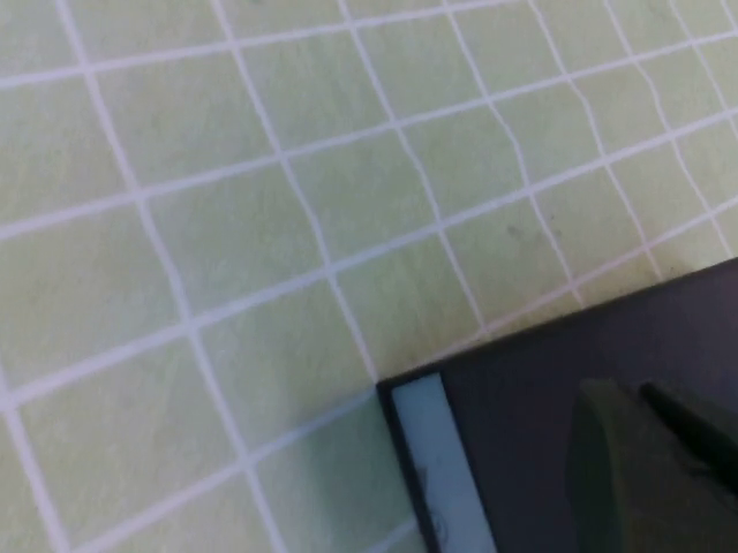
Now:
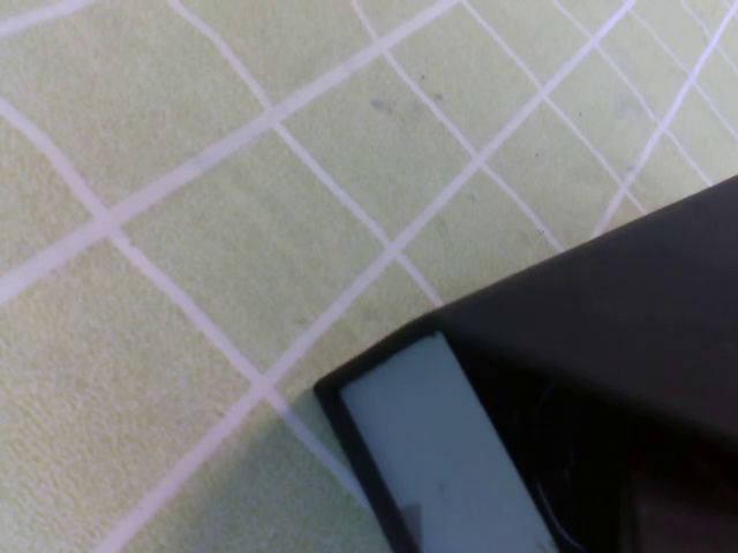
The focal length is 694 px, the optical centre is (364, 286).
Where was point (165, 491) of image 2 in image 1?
[318, 417]
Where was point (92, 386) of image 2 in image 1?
[300, 351]
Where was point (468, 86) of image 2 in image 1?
[585, 230]
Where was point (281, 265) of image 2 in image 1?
[416, 317]
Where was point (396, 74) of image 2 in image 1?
[532, 211]
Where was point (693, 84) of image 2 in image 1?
out of view
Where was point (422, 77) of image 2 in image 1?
[551, 217]
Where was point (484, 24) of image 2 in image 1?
[616, 186]
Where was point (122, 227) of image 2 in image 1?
[338, 272]
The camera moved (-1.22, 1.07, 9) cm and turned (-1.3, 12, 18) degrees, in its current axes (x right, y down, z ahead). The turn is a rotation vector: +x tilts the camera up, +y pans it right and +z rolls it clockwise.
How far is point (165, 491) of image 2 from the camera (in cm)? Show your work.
In image 1: (318, 417)
Lens distortion: small
Without the rotation = (318, 417) rotated by (1.3, -12, -18) degrees = (213, 436)
Shift in y = 436 - 491 = -55 px
Pixels from centre = 436 - 286 = 150 px
Depth = (focal length · move down - pixels from centre · move ahead) / shift = (694 · 1.07 - 150 · 9) / (-55) = (742.58 - 1350) / (-55) = -607.42 / (-55) = 11.0 cm
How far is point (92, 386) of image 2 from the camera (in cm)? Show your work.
In image 1: (300, 351)
Lens distortion: small
Without the rotation = (300, 351) rotated by (1.3, -12, -18) degrees = (173, 378)
Shift in x = 173 - 92 = 81 px
Pixels from centre = 173 - 364 = -191 px
Depth = (focal length · move right - pixels from centre · move ahead) / shift = (694 · (-1.22) - (-191) · 9) / 81 = (-846.68 - (-1719)) / 81 = 872.32 / 81 = 10.8 cm
